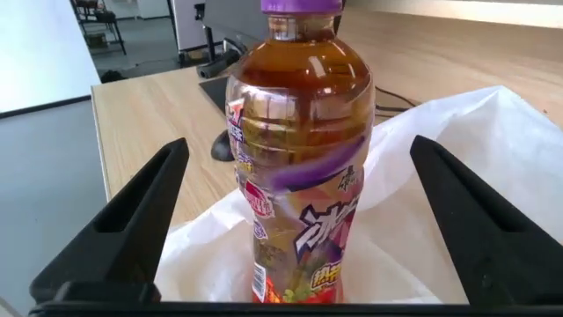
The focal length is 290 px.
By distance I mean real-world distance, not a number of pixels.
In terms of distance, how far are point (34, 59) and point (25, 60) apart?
6.6 cm

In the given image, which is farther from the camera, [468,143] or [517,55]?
[517,55]

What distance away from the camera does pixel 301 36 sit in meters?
0.098

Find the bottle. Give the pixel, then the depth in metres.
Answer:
(298, 159), 0.101 metres

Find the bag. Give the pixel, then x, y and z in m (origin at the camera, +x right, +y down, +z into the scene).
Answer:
(475, 159), at (0.144, -0.001, 0.211)

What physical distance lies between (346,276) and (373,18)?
1.503ft

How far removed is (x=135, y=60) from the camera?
3536 millimetres

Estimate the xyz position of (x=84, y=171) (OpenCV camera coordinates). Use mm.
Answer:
(-1316, 72, 1913)

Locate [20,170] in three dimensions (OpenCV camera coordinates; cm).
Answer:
(-179.8, 6.7, 197.5)

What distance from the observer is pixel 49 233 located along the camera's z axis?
1483mm

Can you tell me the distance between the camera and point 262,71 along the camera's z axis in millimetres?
99

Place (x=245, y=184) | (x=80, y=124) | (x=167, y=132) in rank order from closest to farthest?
(x=245, y=184) → (x=167, y=132) → (x=80, y=124)

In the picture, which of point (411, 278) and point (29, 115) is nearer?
point (411, 278)

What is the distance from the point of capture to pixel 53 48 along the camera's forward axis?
8.427ft

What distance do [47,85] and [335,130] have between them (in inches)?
134.24

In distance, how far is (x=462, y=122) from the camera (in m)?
0.221

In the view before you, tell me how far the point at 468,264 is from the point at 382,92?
1.624ft

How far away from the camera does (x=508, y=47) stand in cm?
36.4

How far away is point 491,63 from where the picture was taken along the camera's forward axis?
0.388m
